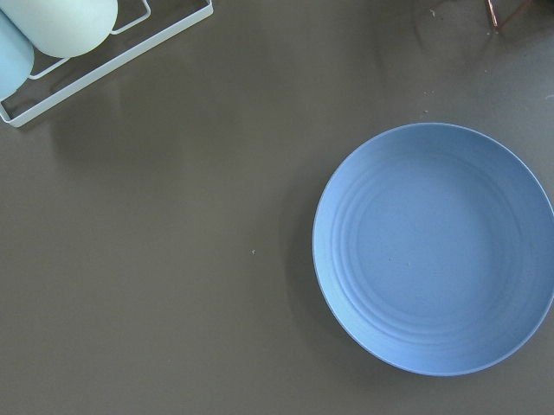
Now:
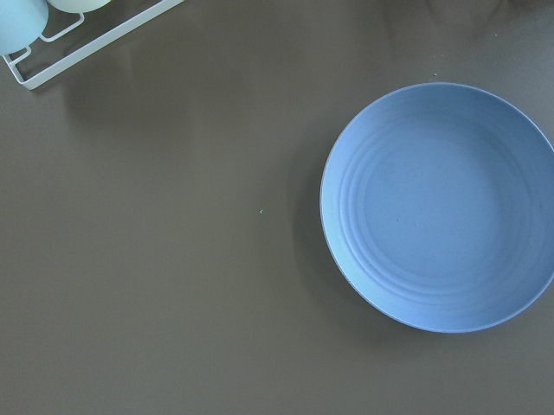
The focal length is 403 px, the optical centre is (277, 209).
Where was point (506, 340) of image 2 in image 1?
[498, 379]
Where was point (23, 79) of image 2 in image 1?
[9, 117]
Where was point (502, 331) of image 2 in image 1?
[494, 370]
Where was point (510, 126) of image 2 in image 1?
[501, 165]
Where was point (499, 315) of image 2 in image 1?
[490, 356]
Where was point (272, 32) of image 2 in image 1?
[263, 68]
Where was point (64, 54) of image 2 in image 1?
[51, 90]
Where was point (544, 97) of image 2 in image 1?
[534, 134]
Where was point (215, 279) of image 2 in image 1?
[206, 321]
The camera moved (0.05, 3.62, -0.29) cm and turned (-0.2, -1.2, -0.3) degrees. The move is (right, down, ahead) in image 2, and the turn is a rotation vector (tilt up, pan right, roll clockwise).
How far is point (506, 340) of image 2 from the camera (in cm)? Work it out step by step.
In image 1: (498, 379)
Lens distortion: small
With the camera's turn undone = (498, 379) rotated by (0.2, 1.2, 0.3) degrees = (508, 381)
Disparity in y = 381 - 340 = 41 px
Pixels from centre = 381 - 209 = 172 px
Depth = (focal length * move down - pixels from centre * move ahead) / disparity = (403 * 3.62 - 172 * (-0.29)) / 41 = (1458.86 - (-49.88)) / 41 = 1508.74 / 41 = 36.8 cm
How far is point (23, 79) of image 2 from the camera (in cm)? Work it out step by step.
In image 1: (9, 117)
Lens distortion: small
With the camera's turn undone = (9, 117) rotated by (0.2, 1.2, 0.3) degrees = (21, 115)
Disparity in y = 115 - 79 = 36 px
Pixels from centre = 115 - 209 = -94 px
Depth = (focal length * move down - pixels from centre * move ahead) / disparity = (403 * 3.62 - (-94) * (-0.29)) / 36 = (1458.86 - 27.26) / 36 = 1431.6 / 36 = 39.8 cm
